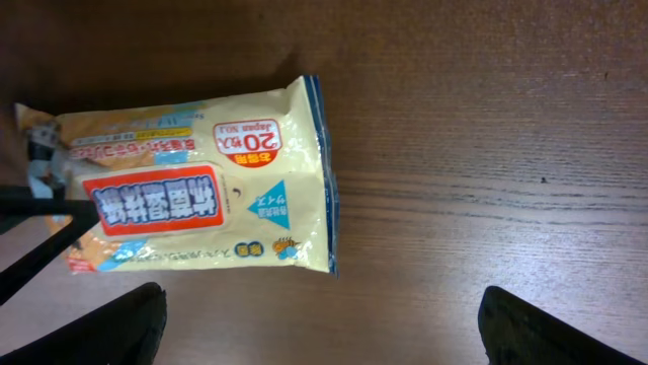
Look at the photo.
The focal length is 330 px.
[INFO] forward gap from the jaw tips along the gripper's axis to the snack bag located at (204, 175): 11.7 centimetres
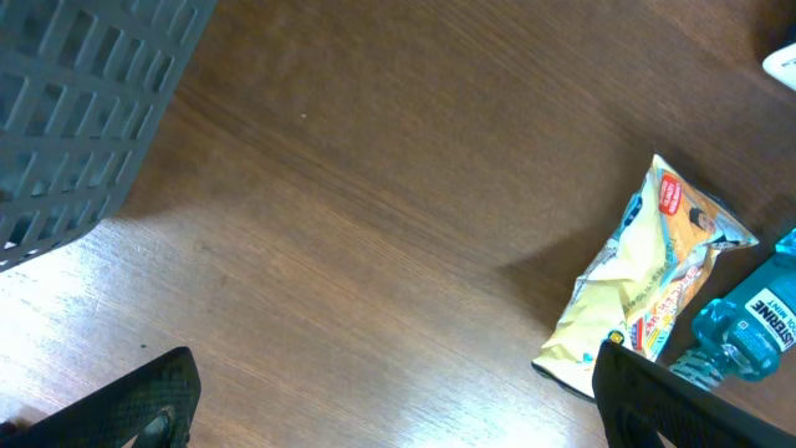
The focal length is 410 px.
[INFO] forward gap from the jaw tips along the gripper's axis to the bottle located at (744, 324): 19.4 centimetres
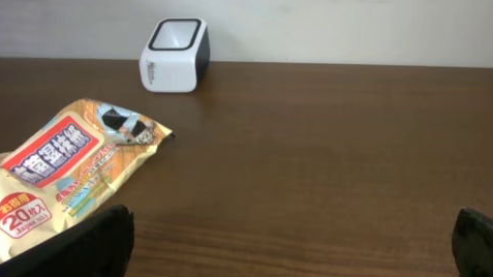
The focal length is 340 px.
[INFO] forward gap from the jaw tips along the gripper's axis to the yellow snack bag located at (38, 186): 16.8 centimetres
